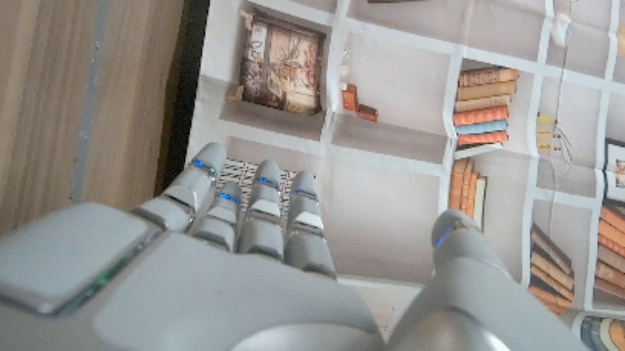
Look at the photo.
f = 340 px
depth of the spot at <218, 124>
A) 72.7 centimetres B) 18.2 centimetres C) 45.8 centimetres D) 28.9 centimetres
C
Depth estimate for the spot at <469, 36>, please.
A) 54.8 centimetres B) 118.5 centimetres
A
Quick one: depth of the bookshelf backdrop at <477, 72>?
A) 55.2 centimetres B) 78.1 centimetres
A
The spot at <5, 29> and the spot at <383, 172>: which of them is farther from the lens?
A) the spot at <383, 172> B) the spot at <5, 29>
A
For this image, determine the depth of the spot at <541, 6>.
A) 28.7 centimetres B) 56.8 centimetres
B
